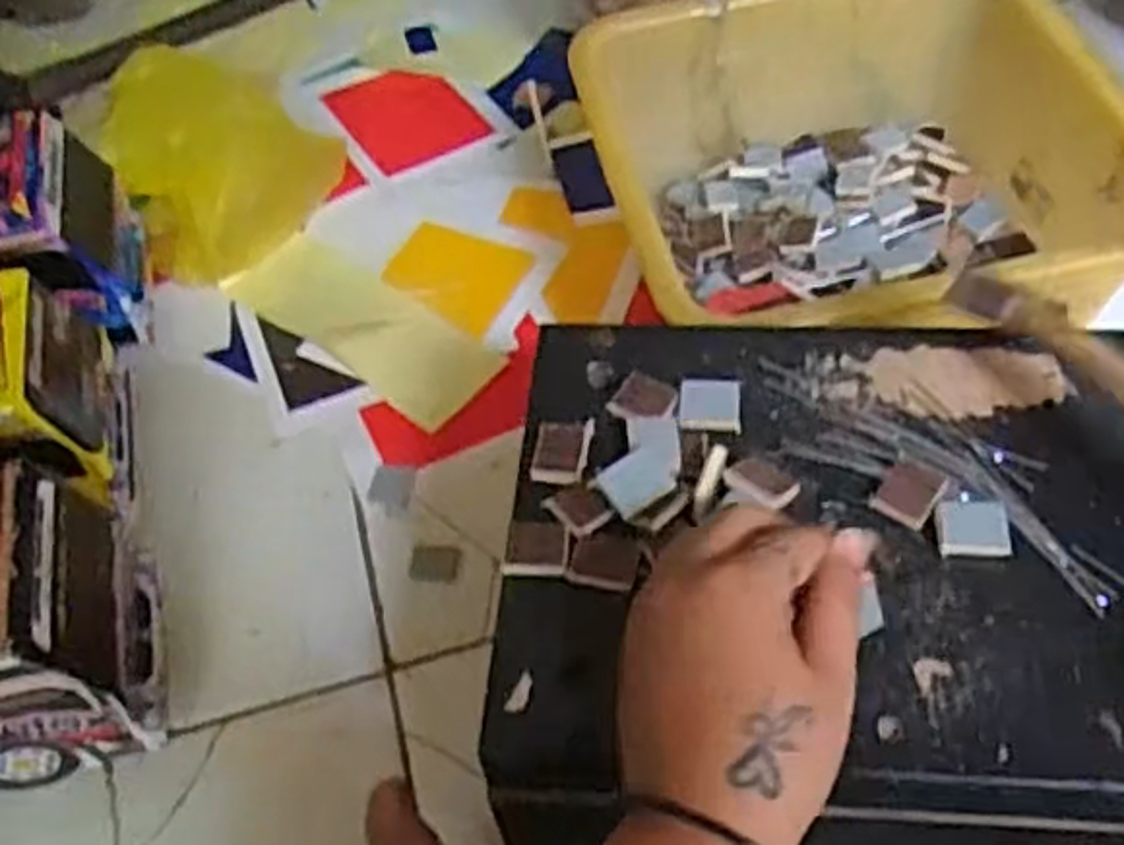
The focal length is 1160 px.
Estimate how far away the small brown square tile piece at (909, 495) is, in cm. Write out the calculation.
Endpoints: (925, 464), (892, 520)
Physical size ~ 2.5 cm
Apparent size = sqrt((925 - 892)**2 + (520 - 464)**2) = 65 px
Depth = focal length * physical size / apparent size = 1160 * 2.5 / 65 = 44.6 cm
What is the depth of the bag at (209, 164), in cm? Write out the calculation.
Endpoints: (110, 80), (300, 230)
Physical size ~ 15.2 cm
Apparent size = sqrt((300 - 110)**2 + (230 - 80)**2) = 242 px
Depth = focal length * physical size / apparent size = 1160 * 15.2 / 242 = 72.9 cm
